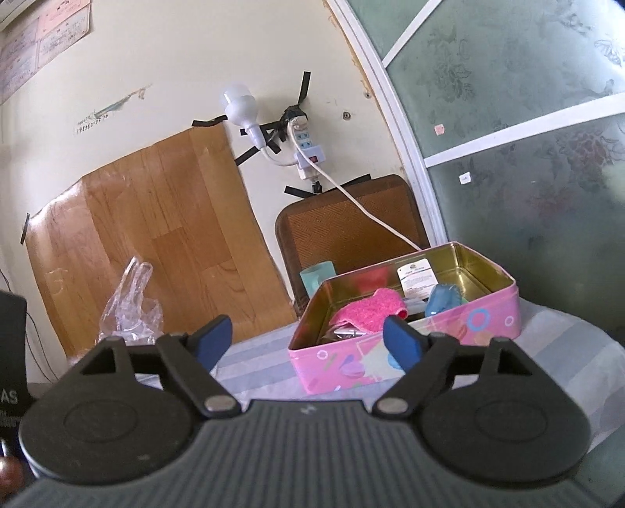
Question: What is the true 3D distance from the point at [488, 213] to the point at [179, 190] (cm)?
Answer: approx. 67.6 centimetres

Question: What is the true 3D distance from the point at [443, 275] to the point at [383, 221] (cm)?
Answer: approx. 21.0 centimetres

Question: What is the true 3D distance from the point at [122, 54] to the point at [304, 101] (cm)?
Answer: approx. 59.3 centimetres

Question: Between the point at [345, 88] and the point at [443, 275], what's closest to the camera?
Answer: the point at [443, 275]

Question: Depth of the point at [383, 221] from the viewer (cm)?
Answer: approx. 69.0 centimetres

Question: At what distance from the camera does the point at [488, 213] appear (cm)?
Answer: approx. 47.2 centimetres

